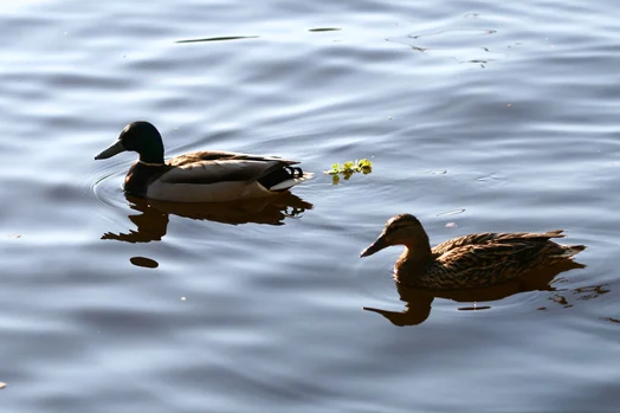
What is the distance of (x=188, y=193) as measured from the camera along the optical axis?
12.1 meters

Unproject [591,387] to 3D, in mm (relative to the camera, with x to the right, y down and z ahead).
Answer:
(1724, 1110, 8237)

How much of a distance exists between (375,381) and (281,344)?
2.69ft

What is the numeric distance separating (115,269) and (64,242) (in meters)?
0.71

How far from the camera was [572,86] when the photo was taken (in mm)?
13814

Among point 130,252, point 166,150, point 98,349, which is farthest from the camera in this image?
point 166,150

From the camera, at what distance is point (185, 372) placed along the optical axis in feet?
28.5

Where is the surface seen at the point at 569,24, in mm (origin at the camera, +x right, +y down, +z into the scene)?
(3041, -2133, 15690)

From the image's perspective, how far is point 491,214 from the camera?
11.0 m

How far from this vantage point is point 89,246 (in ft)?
35.7

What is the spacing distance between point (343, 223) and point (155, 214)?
6.02 ft

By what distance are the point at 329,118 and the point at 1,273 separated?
422 centimetres

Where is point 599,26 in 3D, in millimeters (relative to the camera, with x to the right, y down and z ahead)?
(3352, -2084, 15527)

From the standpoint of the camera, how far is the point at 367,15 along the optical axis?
16359mm

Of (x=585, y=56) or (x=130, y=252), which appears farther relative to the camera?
(x=585, y=56)

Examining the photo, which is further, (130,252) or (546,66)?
(546,66)

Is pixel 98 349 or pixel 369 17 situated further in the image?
pixel 369 17

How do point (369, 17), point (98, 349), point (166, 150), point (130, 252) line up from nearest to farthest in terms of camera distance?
point (98, 349) < point (130, 252) < point (166, 150) < point (369, 17)

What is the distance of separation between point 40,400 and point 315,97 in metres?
6.24

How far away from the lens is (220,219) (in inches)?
462

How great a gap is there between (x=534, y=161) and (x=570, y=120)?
109 cm

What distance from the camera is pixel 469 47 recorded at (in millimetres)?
15051

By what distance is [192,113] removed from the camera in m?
13.7
